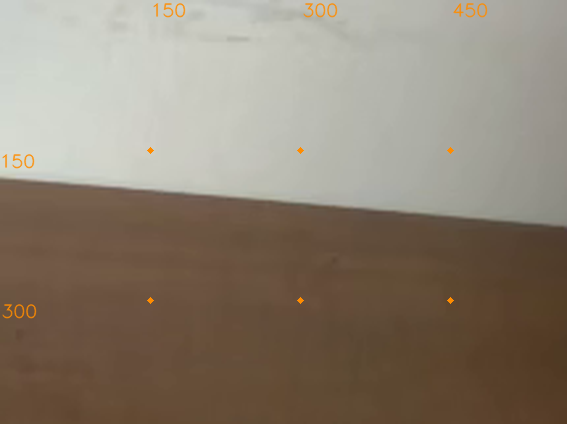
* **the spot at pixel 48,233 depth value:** 53.9 cm.
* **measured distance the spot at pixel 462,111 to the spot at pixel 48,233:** 30.6 cm.
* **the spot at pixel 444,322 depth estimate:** 52.6 cm.
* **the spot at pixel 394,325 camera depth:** 51.1 cm.
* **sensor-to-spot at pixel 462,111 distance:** 65.2 cm.
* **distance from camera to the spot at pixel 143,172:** 63.0 cm.
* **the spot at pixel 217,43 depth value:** 60.0 cm.
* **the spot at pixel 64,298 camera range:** 46.9 cm.
